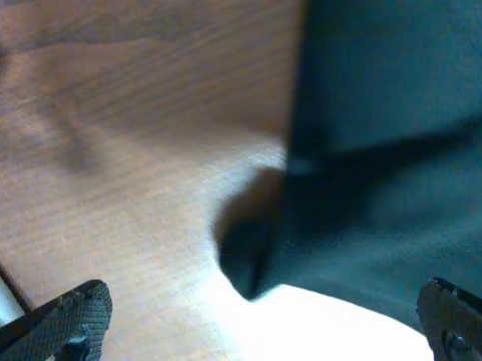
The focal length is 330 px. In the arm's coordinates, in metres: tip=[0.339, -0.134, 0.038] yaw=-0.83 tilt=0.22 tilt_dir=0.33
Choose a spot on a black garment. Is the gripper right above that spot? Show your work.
Black garment: pixel (435, 191)
Where the gripper would land: (254, 228)
Offset right in the picture ~ 0.081 m
Offset up in the picture ~ 0.016 m
Picture right, in the arm's axes = (cos(yaw), sin(yaw)) = (cos(-0.83), sin(-0.83)) = (0.675, -0.738)
Picture up, in the arm's axes = (-sin(yaw), cos(yaw)) = (0.738, 0.675)
Move = offset right * picture right + offset up * picture up = 0.081 * (0.675, -0.738) + 0.016 * (0.738, 0.675) = (0.066, -0.049) m
New position = tip + move = (0.339, -0.134) + (0.066, -0.049) = (0.405, -0.183) m
Distance to move = sqrt(0.066**2 + (-0.049)**2) = 0.082 m
Lined up (within 0.02 m)? 0.082 >= 0.02, so no
